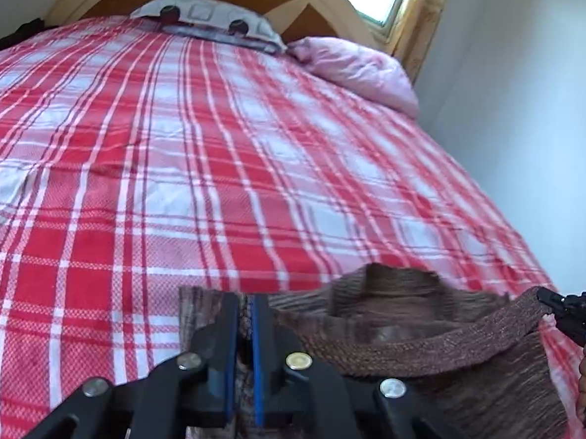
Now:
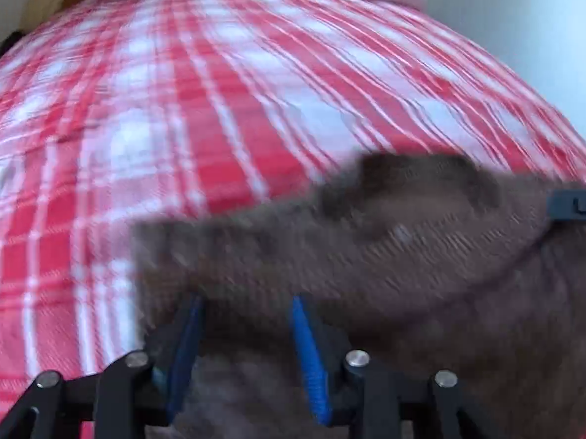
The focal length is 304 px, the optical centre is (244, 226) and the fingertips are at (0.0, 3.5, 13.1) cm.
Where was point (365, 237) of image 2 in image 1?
[361, 332]
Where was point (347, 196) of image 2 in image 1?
[351, 299]
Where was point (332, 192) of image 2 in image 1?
[341, 295]
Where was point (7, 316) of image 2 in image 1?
[24, 340]
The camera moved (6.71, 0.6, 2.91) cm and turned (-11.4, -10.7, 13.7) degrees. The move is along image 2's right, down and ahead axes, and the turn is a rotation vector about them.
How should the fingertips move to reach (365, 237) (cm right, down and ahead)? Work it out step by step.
Match in image 1: (361, 332)
Lens distortion: too large to triangulate
Depth by eye ≈ 16.6 cm
Right of the camera ≈ 7.0 cm
Down from the camera ≈ 0.6 cm
From the fingertips = (right, down, depth) - fingertips = (7.0, 0.6, 16.6) - (0.0, 3.5, 13.1) = (7.0, -2.9, 3.5) cm
If I closed now, would that point be between the fingertips? no
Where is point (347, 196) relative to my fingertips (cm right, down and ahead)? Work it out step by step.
Match in image 1: (351, 299)
Lens distortion: too large to triangulate
Depth by eye ≈ 17.9 cm
Right of the camera ≈ 6.4 cm
Down from the camera ≈ -1.9 cm
From the fingertips = (right, down, depth) - fingertips = (6.4, -1.9, 17.9) - (0.0, 3.5, 13.1) = (6.4, -5.4, 4.8) cm
If I closed now, would that point be between the fingertips? no
